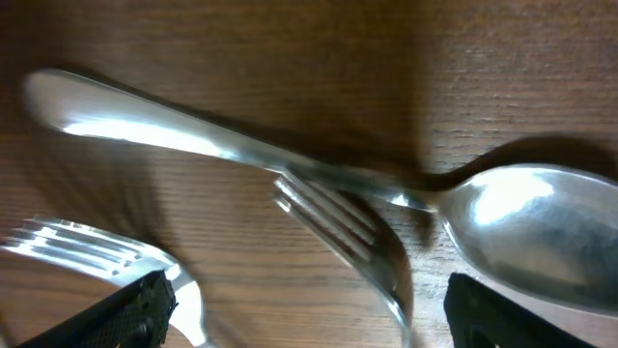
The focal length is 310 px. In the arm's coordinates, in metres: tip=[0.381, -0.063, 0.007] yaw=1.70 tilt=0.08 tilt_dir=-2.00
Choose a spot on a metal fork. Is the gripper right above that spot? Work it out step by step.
Metal fork: pixel (357, 238)
Spot straight below the gripper: (309, 253)
Error right in the image ≈ 0.016 m
Error up in the image ≈ 0.010 m
Image right, in the arm's axes = (cos(yaw), sin(yaw)) = (cos(1.70), sin(1.70)) = (-0.129, 0.992)
Image up, in the arm's axes = (-sin(yaw), cos(yaw)) = (-0.992, -0.129)
Move = error right × image right + error up × image up = 0.016 × (-0.129, 0.992) + 0.010 × (-0.992, -0.129) = (-0.012, 0.015) m
Goal = tip + move = (0.381, -0.063) + (-0.012, 0.015) = (0.369, -0.048) m
Length of the move = √((-0.012)² + 0.015²) = 0.019 m
Lined up (within 0.02 m)? 0.019 < 0.02, so yes
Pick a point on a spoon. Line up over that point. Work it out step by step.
Spoon: pixel (526, 217)
Spot straight below the gripper: (309, 253)
Error right in the image ≈ 0.067 m
Error up in the image ≈ 0.020 m
Image right, in the arm's axes = (cos(yaw), sin(yaw)) = (cos(1.70), sin(1.70)) = (-0.129, 0.992)
Image up, in the arm's axes = (-sin(yaw), cos(yaw)) = (-0.992, -0.129)
Move = error right × image right + error up × image up = 0.067 × (-0.129, 0.992) + 0.020 × (-0.992, -0.129) = (-0.028, 0.064) m
Goal = tip + move = (0.381, -0.063) + (-0.028, 0.064) = (0.353, 0.001) m
Length of the move = √((-0.028)² + 0.064²) = 0.070 m
Lined up before the move (within 0.02 m)? 0.070 ≥ 0.02, so no
